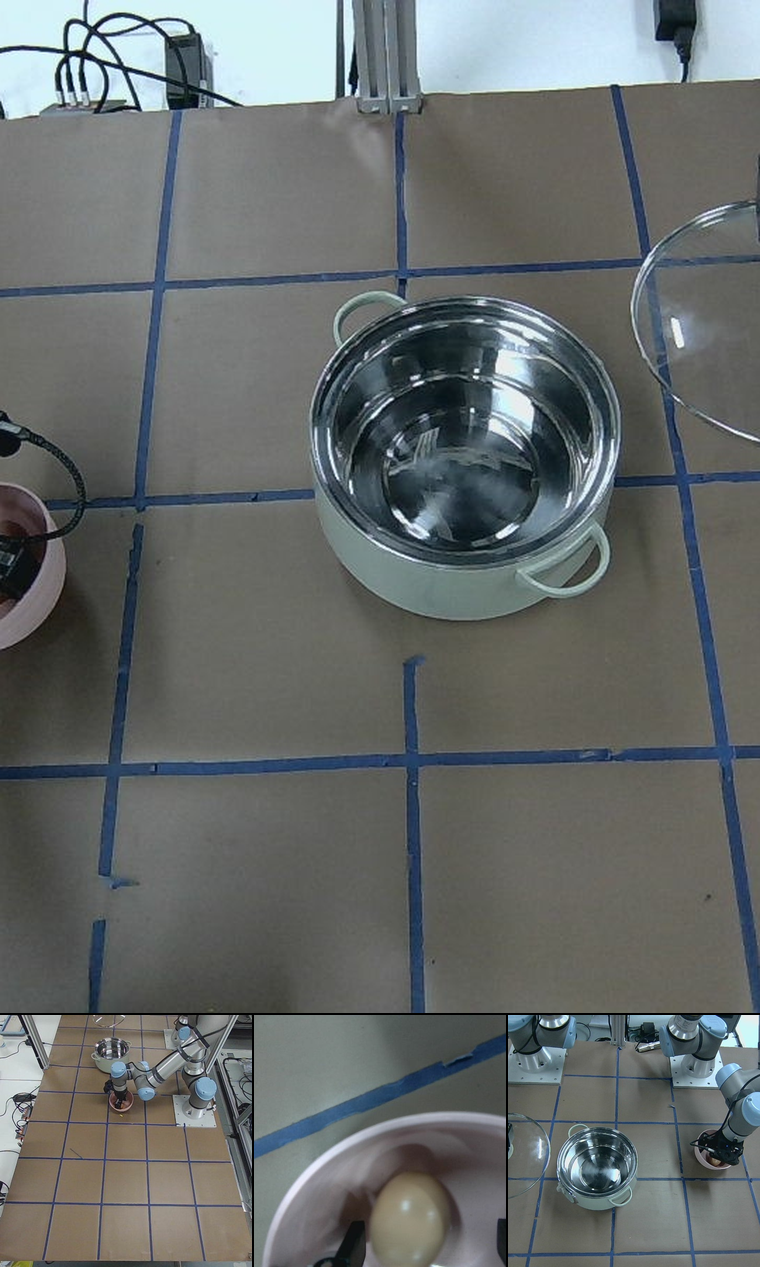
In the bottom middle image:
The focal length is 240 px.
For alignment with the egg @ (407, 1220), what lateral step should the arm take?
0.6 inches left
